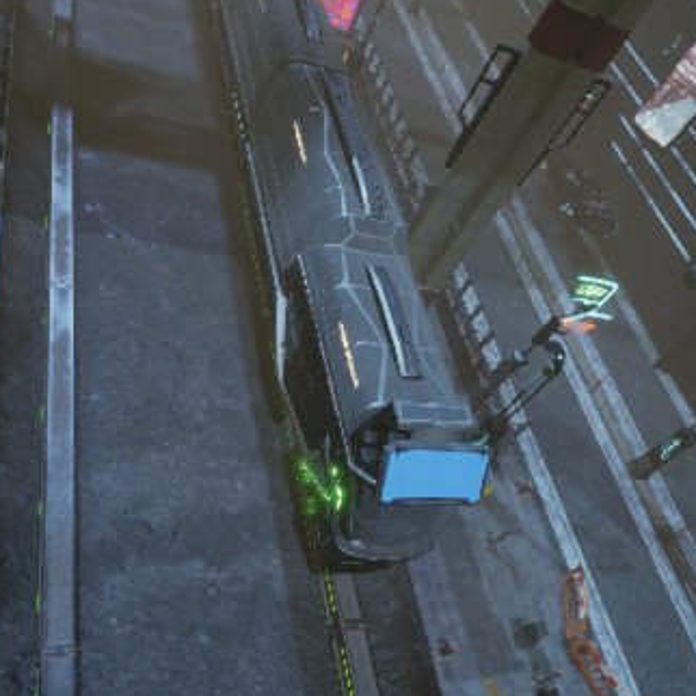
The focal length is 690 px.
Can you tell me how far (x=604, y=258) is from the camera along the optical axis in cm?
3228

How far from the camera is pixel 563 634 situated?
59.4 ft

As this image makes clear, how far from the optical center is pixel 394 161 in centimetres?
2863

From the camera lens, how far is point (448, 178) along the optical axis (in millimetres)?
19986

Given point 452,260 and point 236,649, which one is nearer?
point 236,649

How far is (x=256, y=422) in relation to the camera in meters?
19.7

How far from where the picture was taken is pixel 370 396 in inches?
664

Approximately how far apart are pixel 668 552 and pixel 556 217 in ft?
54.5

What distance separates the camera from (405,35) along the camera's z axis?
127 feet

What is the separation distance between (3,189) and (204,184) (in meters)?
7.32

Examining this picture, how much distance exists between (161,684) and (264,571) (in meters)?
3.68

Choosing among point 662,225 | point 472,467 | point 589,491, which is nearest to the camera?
point 472,467

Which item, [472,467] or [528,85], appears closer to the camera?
[472,467]

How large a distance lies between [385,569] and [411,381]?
5.16 m

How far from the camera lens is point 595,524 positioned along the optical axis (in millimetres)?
21249

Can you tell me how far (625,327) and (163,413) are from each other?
1984 centimetres

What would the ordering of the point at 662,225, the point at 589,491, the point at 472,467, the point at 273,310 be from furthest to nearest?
the point at 662,225 > the point at 589,491 > the point at 273,310 > the point at 472,467

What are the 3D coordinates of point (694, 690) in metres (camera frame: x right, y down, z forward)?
(9.60, 9.57, 18.72)

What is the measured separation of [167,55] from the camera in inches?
1180

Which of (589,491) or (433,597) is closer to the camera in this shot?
(433,597)

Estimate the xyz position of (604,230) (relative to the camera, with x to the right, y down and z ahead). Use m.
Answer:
(11.03, -4.92, 30.99)

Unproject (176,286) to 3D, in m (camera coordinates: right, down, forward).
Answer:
(-5.44, -1.83, 21.83)

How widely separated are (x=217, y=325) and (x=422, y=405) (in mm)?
9263
